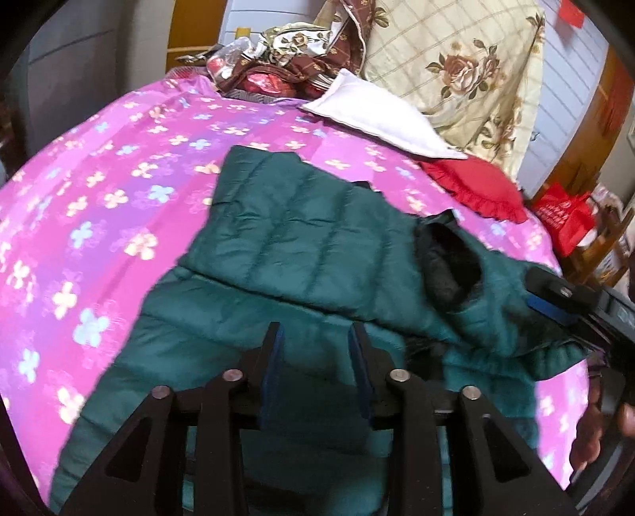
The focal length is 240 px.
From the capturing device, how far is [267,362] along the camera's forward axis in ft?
0.280

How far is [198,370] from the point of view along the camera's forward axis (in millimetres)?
136

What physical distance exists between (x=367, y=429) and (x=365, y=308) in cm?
9.1

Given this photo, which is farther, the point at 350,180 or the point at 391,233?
the point at 350,180

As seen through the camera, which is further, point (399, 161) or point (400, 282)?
point (399, 161)

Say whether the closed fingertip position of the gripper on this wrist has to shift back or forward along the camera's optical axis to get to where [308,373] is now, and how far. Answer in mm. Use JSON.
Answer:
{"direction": "forward", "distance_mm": 26}

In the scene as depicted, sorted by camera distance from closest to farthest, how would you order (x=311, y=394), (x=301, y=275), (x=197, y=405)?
(x=197, y=405)
(x=311, y=394)
(x=301, y=275)

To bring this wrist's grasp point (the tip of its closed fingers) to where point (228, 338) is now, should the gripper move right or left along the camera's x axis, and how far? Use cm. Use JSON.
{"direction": "left", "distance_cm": 6.2}

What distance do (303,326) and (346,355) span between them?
0.039 metres

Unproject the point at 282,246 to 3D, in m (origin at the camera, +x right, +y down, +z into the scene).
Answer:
(-0.028, -0.016, 0.195)

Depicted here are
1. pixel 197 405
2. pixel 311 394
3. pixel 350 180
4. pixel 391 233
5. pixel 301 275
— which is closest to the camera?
pixel 197 405

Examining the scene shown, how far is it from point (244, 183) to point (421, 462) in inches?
9.34

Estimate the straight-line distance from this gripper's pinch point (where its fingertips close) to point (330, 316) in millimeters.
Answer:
62

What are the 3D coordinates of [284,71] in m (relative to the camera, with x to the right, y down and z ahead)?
(-0.111, -0.646, 0.612)

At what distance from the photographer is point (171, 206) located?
254mm

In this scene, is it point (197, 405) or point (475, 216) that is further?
point (475, 216)

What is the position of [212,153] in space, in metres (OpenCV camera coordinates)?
(-0.172, -0.185, 0.342)

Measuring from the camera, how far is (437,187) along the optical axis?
48.7 cm

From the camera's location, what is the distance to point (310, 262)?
19.1 centimetres

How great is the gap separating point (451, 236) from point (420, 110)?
791 millimetres

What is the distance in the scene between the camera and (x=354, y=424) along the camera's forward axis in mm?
140

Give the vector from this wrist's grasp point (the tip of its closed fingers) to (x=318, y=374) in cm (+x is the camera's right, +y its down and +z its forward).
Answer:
(0.1, 4.0, 2.8)

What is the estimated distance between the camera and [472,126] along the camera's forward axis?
69.2 cm

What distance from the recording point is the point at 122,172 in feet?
0.880

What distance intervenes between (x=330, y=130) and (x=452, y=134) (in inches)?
24.18

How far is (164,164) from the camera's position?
0.299 meters

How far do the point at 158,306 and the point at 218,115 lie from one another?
494 millimetres
